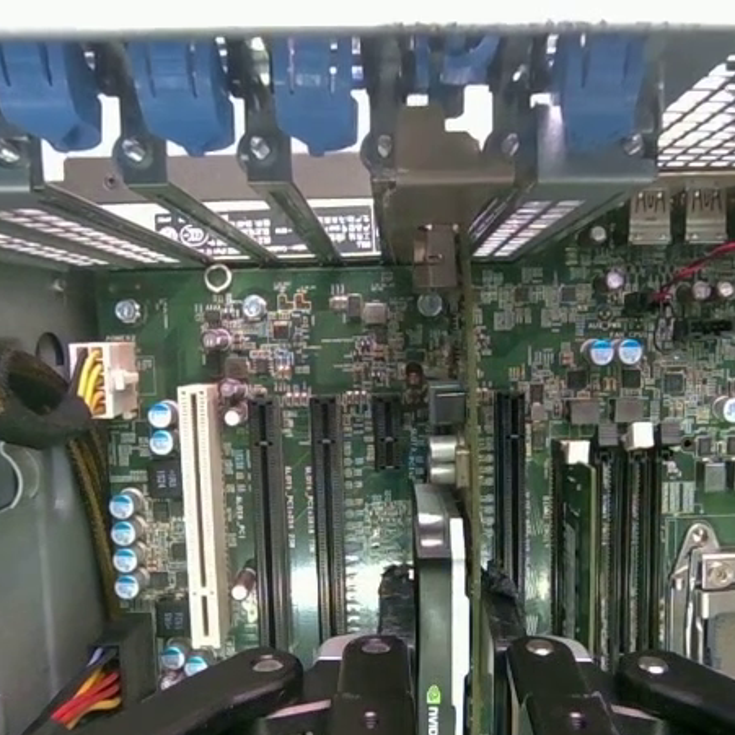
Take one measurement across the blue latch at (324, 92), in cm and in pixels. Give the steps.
Actual size ≈ 1.1 cm
Edge pixels: (276, 98), (351, 90)
Apparent size = sqrt((351 - 276)^2 + (98 - 90)^2) = 75 px
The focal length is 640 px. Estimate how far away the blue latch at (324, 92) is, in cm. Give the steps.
Depth = focal length * actual size / apparent size = 640 * 1.1 / 75 = 9.4 cm
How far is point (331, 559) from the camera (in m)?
0.221
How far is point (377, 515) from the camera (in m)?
0.220
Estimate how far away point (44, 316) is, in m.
0.192
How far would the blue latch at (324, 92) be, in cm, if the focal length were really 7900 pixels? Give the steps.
Depth = focal length * actual size / apparent size = 7900 * 1.1 / 75 = 115.9 cm
